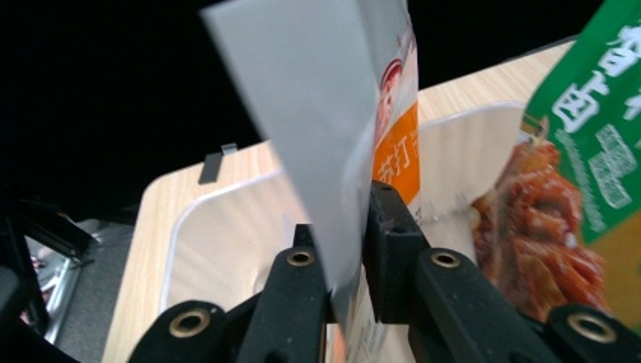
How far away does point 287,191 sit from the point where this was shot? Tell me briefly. Approximately 22.3 centimetres.
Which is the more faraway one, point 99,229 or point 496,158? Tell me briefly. Point 99,229 is the more distant one.
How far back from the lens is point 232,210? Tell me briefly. Estimated at 22.5 centimetres.
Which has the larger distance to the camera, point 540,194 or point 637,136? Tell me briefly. Point 540,194 is the more distant one.
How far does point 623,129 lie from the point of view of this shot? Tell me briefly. About 12.5 centimetres from the camera.
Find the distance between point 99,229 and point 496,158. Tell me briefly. Straight line: 149.0 centimetres.
